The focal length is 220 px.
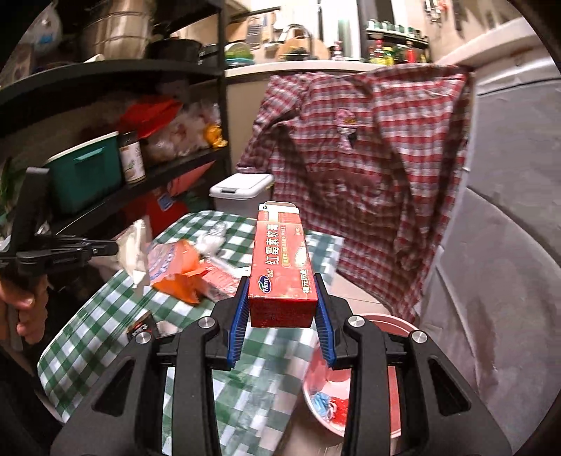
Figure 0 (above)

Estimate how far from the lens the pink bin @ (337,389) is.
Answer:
Around 450 millimetres
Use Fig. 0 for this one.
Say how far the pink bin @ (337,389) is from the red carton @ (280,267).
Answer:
Around 550 millimetres
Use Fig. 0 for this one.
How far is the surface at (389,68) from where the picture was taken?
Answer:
Around 401 millimetres
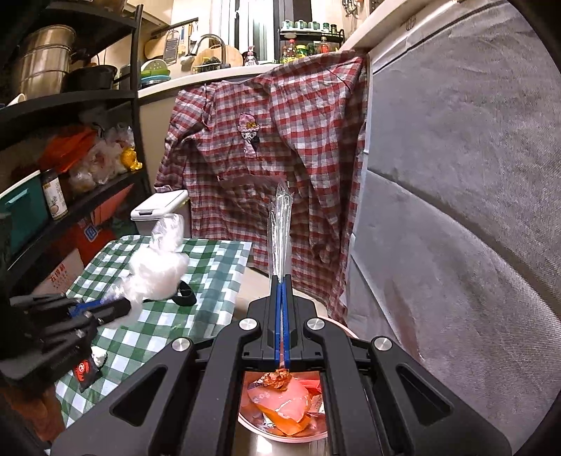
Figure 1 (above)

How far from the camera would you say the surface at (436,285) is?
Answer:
Around 177 millimetres
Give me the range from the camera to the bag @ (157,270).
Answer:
Around 173 millimetres
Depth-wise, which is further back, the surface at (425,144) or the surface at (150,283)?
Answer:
The surface at (425,144)
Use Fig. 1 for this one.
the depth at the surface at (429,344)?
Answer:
Around 168 millimetres
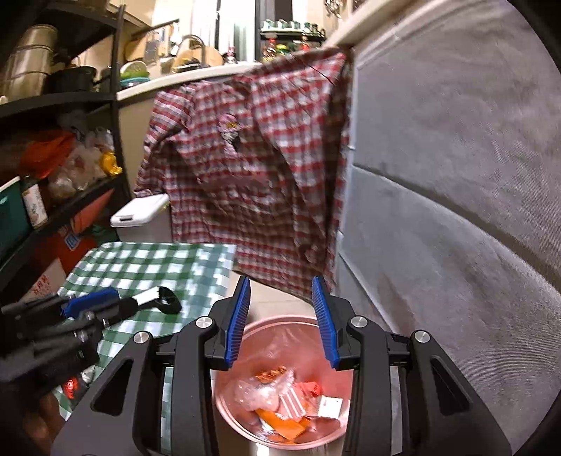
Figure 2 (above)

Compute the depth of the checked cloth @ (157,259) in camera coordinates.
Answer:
Around 469 millimetres
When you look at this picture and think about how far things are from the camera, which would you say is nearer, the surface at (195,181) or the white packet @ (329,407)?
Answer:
The white packet @ (329,407)
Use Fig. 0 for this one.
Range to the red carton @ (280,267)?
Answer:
Around 115 millimetres
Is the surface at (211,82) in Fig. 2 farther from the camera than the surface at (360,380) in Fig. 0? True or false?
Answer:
True
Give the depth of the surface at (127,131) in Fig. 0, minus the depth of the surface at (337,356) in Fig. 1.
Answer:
410 millimetres
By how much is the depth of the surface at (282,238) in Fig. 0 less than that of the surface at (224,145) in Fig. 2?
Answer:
532 millimetres
